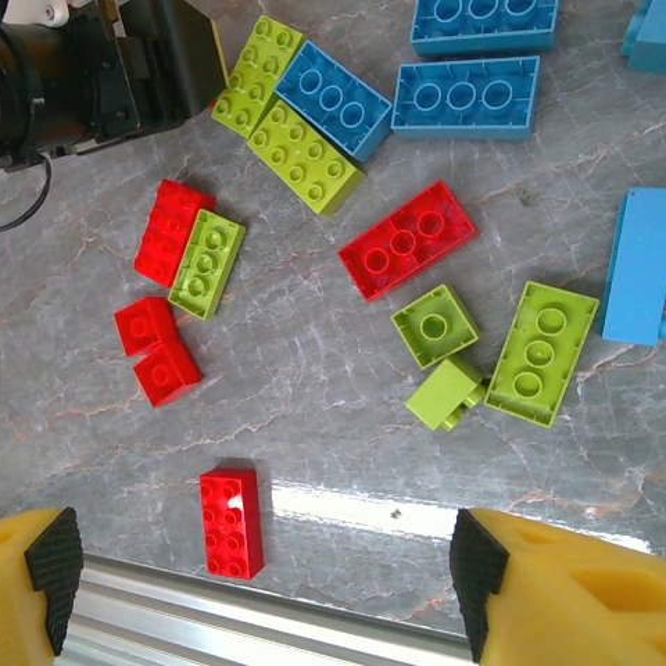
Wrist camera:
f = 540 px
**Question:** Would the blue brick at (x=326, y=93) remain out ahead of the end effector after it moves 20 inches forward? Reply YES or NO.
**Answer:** NO.

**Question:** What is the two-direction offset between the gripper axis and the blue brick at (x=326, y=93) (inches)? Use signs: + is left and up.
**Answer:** -1.3, 2.3

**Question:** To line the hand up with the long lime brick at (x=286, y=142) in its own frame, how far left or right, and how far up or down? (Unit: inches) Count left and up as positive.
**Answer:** -0.5, 1.3

